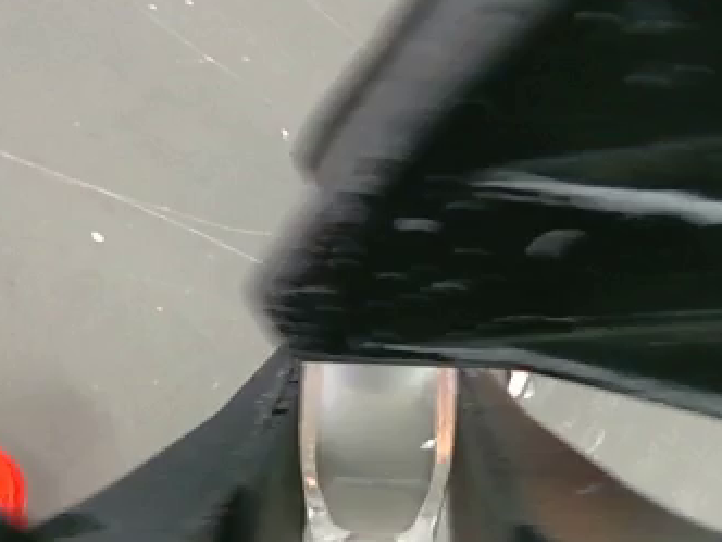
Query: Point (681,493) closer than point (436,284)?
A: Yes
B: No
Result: B
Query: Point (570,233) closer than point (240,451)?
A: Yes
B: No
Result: A
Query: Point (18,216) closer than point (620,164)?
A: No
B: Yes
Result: A
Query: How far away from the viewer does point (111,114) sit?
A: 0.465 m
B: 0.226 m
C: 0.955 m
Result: A
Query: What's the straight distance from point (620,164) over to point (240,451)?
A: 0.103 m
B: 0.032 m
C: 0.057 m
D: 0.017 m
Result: C
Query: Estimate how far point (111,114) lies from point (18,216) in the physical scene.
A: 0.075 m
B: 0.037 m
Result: A
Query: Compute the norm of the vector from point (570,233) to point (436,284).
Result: 0.015 m
